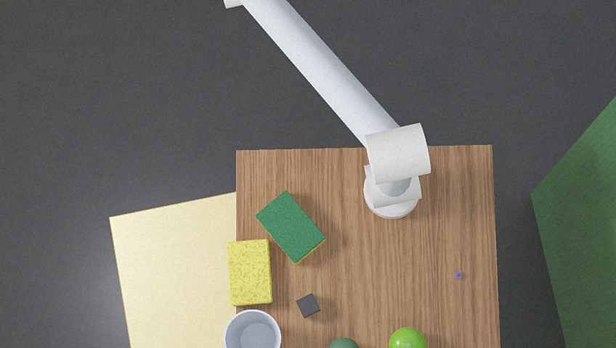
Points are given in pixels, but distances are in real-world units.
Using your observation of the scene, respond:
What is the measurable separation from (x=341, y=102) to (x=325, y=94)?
0.112 ft

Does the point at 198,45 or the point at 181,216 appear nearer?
the point at 181,216

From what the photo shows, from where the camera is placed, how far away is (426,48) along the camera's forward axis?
113.36 inches

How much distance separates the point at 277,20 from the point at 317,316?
50.4 centimetres

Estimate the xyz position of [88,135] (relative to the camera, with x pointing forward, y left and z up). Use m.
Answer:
(2.886, 0.548, 0.097)

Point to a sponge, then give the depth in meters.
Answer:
(290,228), 1.895 meters

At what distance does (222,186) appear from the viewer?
2.845 metres

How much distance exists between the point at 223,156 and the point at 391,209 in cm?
103.2

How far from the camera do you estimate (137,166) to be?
2.865 m

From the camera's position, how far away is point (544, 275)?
9.073ft

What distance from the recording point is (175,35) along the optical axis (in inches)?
114.95

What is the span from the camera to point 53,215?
285.4 centimetres

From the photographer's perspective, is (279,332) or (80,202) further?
(80,202)

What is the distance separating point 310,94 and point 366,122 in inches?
50.98

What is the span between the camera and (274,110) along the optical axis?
2.872 metres

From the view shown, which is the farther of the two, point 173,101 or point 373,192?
point 173,101

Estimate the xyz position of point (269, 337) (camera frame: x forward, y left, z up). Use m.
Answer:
(1.895, 0.064, -0.269)

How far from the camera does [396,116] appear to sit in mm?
2853
